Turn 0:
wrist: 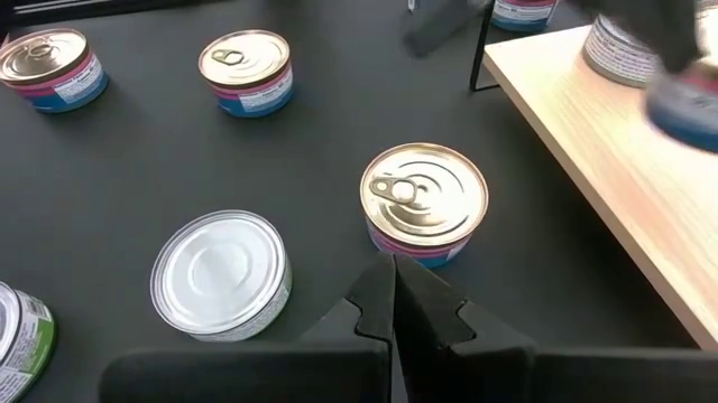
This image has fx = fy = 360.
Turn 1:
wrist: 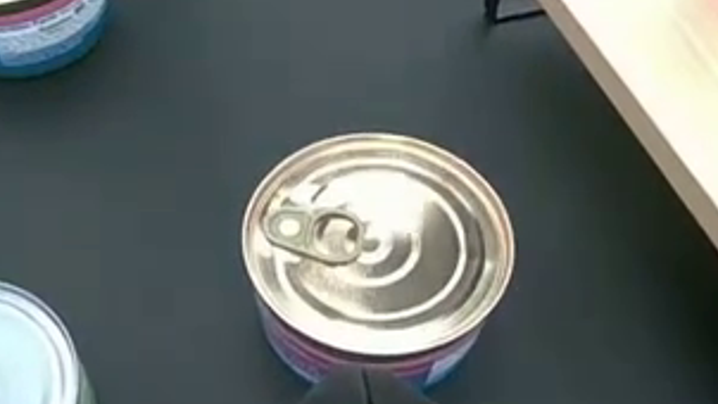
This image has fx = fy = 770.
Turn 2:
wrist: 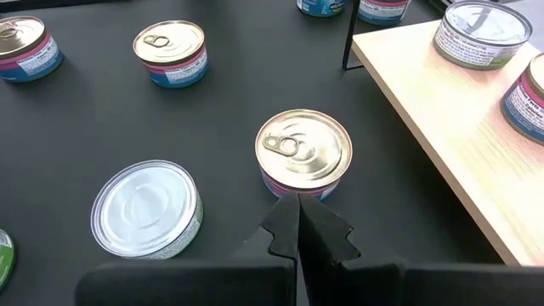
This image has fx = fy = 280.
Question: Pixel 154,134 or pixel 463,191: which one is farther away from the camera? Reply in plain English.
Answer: It's pixel 154,134.

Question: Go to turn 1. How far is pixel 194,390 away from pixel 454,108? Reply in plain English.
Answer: Somewhere around 6.7 inches.

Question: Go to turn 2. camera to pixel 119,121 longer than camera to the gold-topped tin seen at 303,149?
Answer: Yep

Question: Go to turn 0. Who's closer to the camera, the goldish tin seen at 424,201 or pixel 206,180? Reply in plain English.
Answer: The closer one is the goldish tin seen at 424,201.

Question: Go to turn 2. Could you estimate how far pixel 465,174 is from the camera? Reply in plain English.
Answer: That's 8.9 inches.

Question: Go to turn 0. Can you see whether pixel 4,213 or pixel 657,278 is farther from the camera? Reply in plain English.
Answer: I'd go with pixel 4,213.

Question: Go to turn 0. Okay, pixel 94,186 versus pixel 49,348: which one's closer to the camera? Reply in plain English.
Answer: Pixel 49,348 is nearer.

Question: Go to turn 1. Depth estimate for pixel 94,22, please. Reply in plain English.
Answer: Depth: 13.8 inches.

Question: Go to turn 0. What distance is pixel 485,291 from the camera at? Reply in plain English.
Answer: The depth is 9.8 inches.

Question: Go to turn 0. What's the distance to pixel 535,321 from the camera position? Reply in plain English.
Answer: The camera is 9.3 inches from pixel 535,321.

